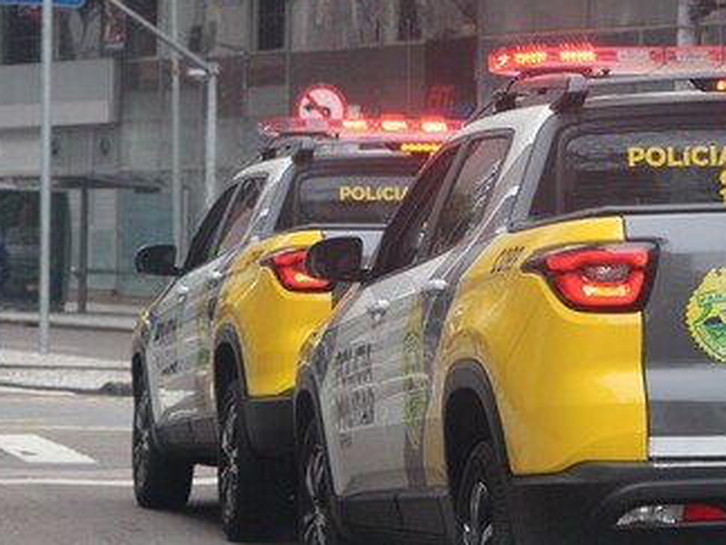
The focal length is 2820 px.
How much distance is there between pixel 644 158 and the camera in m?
8.83

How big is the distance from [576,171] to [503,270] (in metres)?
0.79

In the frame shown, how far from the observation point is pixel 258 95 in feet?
171

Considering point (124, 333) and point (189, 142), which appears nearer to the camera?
point (124, 333)

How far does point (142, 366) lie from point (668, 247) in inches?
335

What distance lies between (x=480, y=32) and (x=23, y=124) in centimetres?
1465

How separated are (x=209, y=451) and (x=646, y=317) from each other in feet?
22.5

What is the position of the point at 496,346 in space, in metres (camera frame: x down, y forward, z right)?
(0.21, 7.98, 0.38)

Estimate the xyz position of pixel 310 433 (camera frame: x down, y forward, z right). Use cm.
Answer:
(62, 1082, -20)

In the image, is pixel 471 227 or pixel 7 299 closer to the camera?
pixel 471 227

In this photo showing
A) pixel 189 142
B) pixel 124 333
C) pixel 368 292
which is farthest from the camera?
pixel 189 142

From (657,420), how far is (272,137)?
7.80m

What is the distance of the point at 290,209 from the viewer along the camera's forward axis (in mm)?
13546

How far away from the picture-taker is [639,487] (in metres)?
7.48

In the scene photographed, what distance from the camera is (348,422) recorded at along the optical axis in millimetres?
10061

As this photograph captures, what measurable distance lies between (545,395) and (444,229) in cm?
190

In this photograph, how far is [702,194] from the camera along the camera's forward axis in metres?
8.86

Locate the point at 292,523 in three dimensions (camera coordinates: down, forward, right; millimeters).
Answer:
(1198, 13493, -337)

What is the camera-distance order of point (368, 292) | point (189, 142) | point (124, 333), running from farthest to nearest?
point (189, 142) → point (124, 333) → point (368, 292)

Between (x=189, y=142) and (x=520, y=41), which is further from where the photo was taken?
(x=189, y=142)

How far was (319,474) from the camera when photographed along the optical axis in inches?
418

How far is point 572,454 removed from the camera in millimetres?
7570

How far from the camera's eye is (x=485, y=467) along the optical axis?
26.8 ft
